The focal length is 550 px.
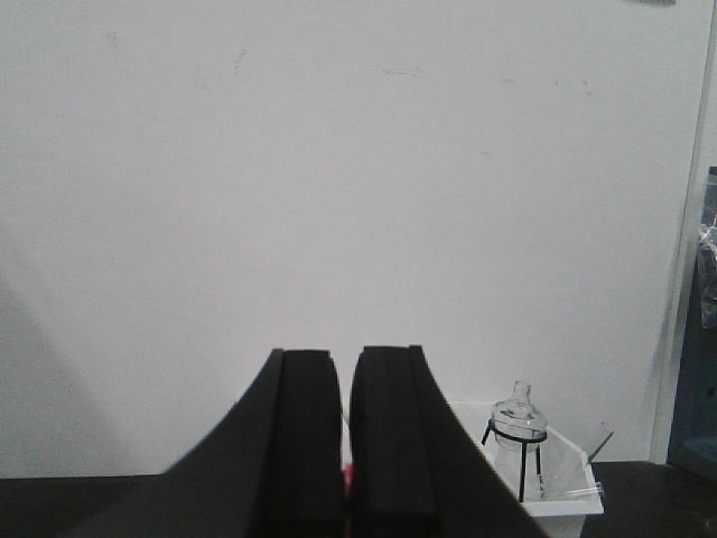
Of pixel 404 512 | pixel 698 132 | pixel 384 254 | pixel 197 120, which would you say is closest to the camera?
pixel 404 512

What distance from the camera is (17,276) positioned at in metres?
0.747

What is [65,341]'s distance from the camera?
769 millimetres

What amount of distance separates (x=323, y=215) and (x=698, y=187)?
2.163 feet

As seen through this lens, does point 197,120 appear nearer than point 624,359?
Yes

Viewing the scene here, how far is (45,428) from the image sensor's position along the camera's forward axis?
77.4 cm

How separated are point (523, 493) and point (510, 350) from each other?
255mm

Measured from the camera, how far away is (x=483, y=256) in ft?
2.953

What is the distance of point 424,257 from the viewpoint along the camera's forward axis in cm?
87.6

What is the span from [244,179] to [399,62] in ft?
0.948

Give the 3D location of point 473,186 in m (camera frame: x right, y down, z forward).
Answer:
(0.204, -0.092, 0.881)

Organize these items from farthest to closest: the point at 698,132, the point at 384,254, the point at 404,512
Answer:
the point at 698,132, the point at 384,254, the point at 404,512

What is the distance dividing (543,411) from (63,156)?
853 mm

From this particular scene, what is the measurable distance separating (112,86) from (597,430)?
3.161ft

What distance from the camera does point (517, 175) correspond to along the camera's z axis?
35.27 inches

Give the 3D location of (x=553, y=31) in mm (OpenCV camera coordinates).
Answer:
(328, -333, 875)

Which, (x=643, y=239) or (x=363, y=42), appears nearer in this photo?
(x=363, y=42)

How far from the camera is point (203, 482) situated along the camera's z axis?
0.072 metres

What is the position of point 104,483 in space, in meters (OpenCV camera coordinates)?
(-0.333, 0.332, 0.777)

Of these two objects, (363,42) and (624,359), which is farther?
(624,359)

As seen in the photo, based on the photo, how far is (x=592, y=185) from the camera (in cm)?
92.9

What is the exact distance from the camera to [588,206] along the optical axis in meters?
0.933

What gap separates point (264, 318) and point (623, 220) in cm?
62.7
